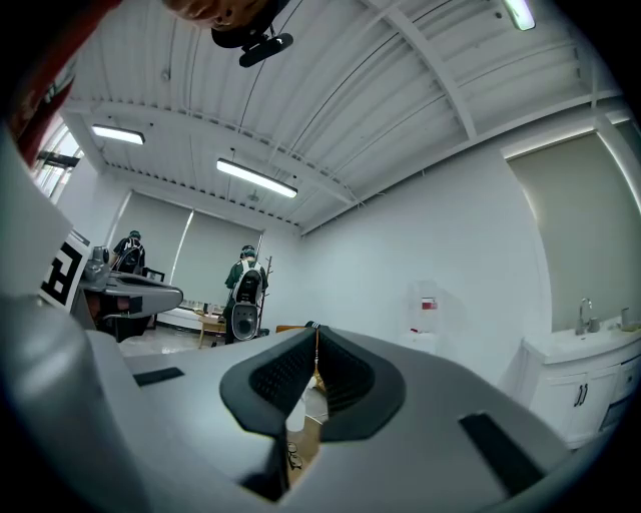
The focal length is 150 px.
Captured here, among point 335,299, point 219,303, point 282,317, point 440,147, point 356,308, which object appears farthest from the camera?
point 282,317

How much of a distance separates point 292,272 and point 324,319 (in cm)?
157.3

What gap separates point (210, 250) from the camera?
299.5 cm

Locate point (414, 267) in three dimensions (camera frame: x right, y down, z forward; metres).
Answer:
(1.069, 0.154, 1.540)

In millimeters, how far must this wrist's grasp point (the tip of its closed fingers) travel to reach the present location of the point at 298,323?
3435

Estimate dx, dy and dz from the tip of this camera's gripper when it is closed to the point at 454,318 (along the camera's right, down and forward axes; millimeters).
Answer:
(1242, 541, 943)

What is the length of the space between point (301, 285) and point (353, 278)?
1.552m

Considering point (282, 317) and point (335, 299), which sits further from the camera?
point (282, 317)

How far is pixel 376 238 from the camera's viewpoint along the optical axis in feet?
6.930

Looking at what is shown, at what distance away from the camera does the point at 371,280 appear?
2002 millimetres

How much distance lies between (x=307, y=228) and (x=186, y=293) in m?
3.175

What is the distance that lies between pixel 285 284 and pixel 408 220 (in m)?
2.936

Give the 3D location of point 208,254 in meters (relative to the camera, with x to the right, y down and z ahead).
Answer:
(-2.483, 0.037, 2.956)

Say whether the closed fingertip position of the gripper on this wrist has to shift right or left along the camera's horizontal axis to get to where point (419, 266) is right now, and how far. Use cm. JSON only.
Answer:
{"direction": "right", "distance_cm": 111.2}

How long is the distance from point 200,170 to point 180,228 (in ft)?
4.723

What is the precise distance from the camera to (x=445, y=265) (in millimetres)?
1259

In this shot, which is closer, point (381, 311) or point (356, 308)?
point (381, 311)

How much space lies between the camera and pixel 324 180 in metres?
2.196

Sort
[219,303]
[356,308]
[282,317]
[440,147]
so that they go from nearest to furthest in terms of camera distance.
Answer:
[440,147] → [356,308] → [219,303] → [282,317]

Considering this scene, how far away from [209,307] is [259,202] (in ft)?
8.404

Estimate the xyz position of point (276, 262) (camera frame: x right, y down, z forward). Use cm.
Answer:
(-103.7, 21.1, 360.8)

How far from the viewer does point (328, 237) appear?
10.290 feet

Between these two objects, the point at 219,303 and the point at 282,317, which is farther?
the point at 282,317

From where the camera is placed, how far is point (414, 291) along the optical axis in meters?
1.216

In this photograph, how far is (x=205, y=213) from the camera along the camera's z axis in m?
2.991

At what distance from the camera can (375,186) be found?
2.129 meters

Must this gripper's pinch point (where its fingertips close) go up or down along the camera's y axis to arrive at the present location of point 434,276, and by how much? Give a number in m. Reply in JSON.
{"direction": "down", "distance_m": 0.180}
